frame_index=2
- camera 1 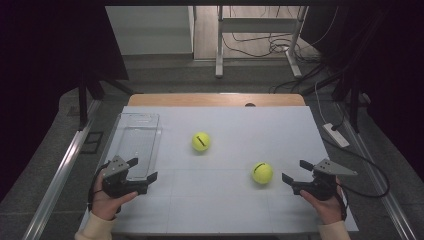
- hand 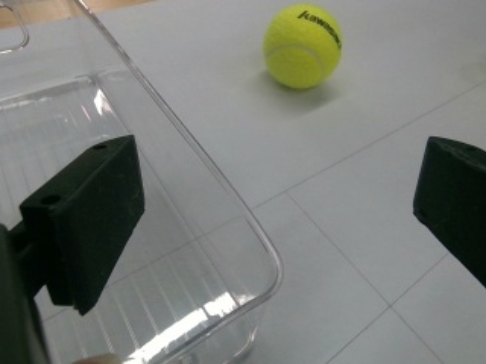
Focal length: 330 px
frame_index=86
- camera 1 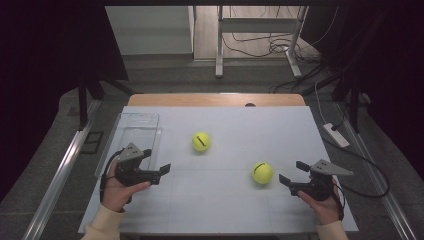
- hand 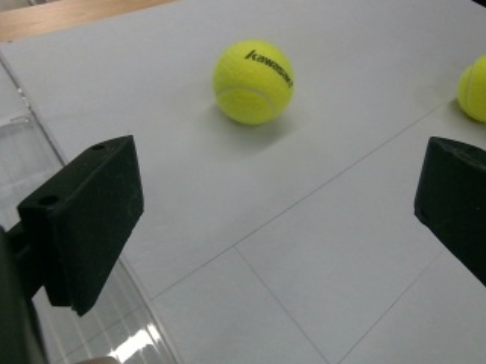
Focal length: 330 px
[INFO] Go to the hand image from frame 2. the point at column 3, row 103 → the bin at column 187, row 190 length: 15.7 cm.
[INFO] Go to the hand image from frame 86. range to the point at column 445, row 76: 36.4 cm.
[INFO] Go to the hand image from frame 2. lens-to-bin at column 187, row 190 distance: 21.0 cm.
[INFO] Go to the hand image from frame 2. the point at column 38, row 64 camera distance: 26.6 cm.
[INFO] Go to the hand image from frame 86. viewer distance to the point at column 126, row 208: 9.2 cm.
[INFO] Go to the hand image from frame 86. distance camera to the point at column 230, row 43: 35.2 cm.
